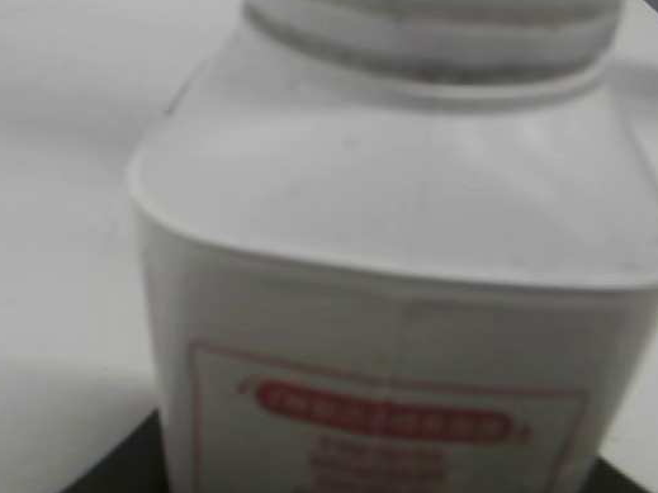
<question>hey which is further back, the surface at (136, 105) or the surface at (33, 180)</question>
<answer>surface at (136, 105)</answer>
<question>What's the distance to the surface at (60, 256) from the camera position? Use cm. Leave out the unit.</question>
<answer>19.3</answer>
<question>Depth ordering question: the surface at (76, 55) in front of the surface at (67, 276) relative to the camera?</question>
<answer>No</answer>
<question>How far away from the viewer does the surface at (10, 185) sit? Use cm. Leave out the unit.</question>
<answer>21.2</answer>
<question>Between the surface at (60, 256) and the surface at (76, 55), what's the distance? Use cm. Leave out the unit.</question>
<answer>13.4</answer>
